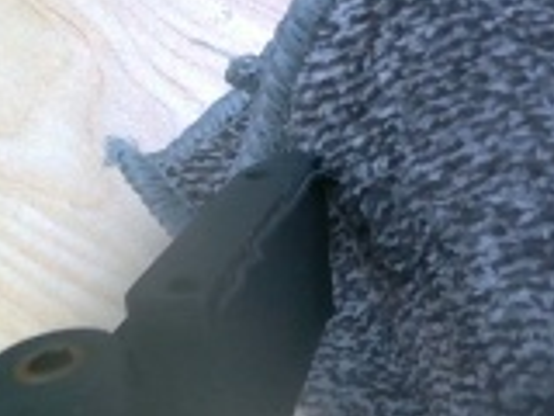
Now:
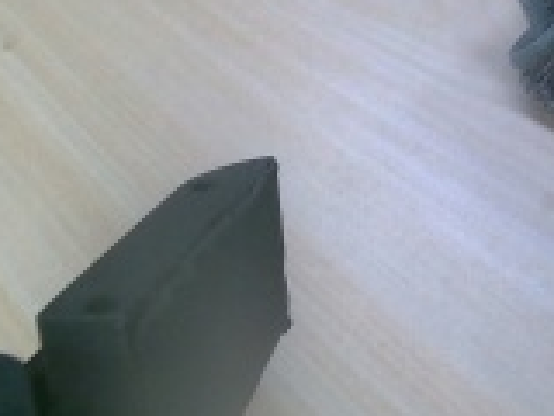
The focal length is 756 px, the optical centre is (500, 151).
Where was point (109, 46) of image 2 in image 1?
out of view
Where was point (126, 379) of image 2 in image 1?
on the gripper
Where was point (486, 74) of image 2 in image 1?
hidden
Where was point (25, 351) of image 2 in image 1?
out of view
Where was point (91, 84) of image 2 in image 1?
out of view
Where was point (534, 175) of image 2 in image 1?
out of view
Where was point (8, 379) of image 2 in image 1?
on the gripper
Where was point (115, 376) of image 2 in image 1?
on the gripper
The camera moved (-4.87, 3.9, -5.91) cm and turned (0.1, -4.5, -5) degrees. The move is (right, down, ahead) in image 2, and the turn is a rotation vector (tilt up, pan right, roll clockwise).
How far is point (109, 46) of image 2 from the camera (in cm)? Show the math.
Match in image 1: out of view, so can't triangulate
Depth by eye ≈ 22.4 cm
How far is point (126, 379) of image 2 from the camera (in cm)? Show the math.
Match in image 1: it moves with the camera, so can't triangulate
Depth by eye ≈ 6.4 cm
